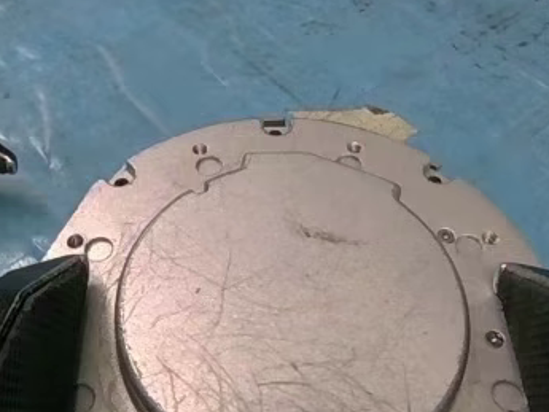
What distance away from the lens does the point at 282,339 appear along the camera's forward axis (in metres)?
0.089

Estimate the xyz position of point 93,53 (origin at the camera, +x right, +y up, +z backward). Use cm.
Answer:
(-6.4, 5.4, -21.8)

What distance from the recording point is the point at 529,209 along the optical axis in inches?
6.86

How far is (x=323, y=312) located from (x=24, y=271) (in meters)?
0.044

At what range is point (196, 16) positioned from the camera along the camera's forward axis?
0.751 ft

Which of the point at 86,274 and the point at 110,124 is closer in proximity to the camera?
the point at 86,274

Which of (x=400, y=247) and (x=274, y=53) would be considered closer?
(x=400, y=247)

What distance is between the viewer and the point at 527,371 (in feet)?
0.300

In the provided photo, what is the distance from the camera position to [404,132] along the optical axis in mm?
190

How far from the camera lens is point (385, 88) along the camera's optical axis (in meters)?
0.204

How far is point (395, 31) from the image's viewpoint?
0.221m

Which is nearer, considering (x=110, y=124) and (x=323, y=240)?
(x=323, y=240)

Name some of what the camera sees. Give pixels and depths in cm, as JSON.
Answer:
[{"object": "lid", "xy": [288, 349], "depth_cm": 8.8}]

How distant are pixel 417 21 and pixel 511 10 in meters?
0.033

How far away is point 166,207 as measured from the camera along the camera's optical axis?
10.5 cm

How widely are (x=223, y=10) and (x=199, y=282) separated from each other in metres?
0.160

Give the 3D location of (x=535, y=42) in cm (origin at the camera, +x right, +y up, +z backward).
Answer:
(8.7, 5.5, -21.6)
